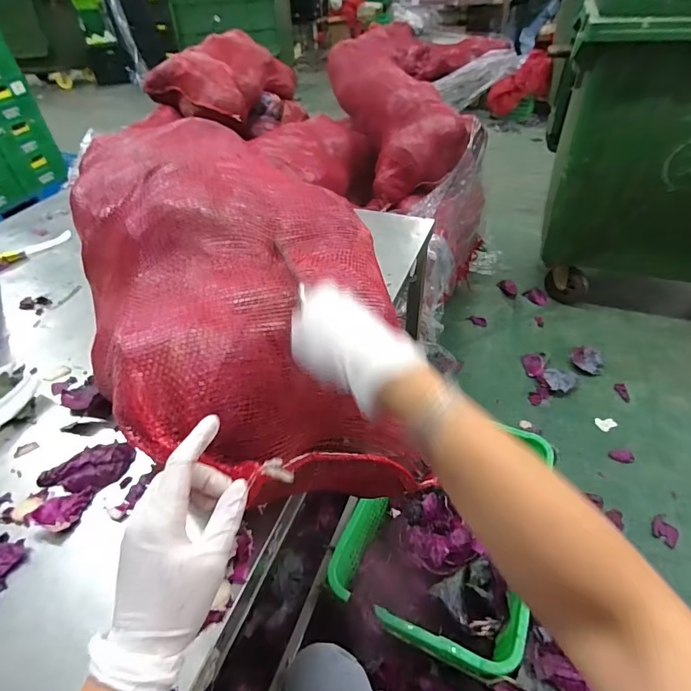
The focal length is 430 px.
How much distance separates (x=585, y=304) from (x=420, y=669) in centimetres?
147.7

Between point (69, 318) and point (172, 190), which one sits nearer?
point (172, 190)

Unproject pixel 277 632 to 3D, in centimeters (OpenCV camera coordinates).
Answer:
(-15.3, 64.5, 96.0)

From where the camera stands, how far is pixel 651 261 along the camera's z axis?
5.474 ft

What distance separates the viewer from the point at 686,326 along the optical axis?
5.650 feet

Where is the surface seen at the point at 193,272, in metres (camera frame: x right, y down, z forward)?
(-0.150, -0.072, 0.425)

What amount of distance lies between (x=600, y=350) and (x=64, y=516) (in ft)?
5.866

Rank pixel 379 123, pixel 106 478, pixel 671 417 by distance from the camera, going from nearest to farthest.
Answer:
1. pixel 106 478
2. pixel 671 417
3. pixel 379 123

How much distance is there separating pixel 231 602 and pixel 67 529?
0.771 ft

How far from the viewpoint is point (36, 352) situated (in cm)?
79.4

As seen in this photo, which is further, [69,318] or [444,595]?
[444,595]

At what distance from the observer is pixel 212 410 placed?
34.7cm

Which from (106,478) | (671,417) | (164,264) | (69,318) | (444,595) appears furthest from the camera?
(671,417)

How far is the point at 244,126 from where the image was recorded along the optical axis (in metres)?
1.770

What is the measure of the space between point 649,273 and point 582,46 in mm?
871

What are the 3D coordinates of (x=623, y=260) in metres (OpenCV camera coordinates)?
(1.110, -0.338, 1.707)

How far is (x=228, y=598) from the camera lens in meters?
0.454

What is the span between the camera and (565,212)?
5.633 ft

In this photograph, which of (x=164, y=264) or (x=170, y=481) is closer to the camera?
(x=170, y=481)

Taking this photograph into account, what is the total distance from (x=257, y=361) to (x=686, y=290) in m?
1.939

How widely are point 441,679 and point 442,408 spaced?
0.925m

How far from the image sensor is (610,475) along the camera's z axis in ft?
4.331

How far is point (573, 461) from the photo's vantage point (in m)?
1.380
